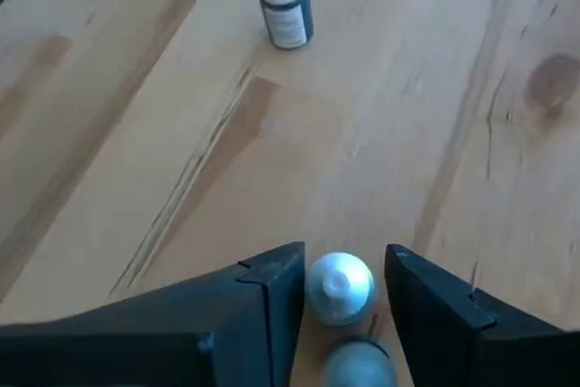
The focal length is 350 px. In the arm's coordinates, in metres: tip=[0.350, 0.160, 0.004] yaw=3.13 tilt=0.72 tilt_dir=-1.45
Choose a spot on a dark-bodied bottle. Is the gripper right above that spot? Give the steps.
Dark-bodied bottle: pixel (286, 22)
Going straight down, the gripper lands at: (350, 257)
Error right in the image ≈ -0.022 m
Error up in the image ≈ 0.091 m
Image right, in the arm's axes = (cos(yaw), sin(yaw)) = (cos(3.13), sin(3.13)) = (-1.000, 0.012)
Image up, in the arm's axes = (-sin(yaw), cos(yaw)) = (-0.012, -1.000)
Move = error right * image right + error up * image up = -0.022 * (-1.000, 0.012) + 0.091 * (-0.012, -1.000) = (0.021, -0.091) m
Target = tip + move = (0.350, 0.160) + (0.021, -0.091) = (0.371, 0.069) m
Length of the move = sqrt(0.021^2 + (-0.091)^2) = 0.093 m
Lined up (within 0.02 m)? 0.093 >= 0.02, so no
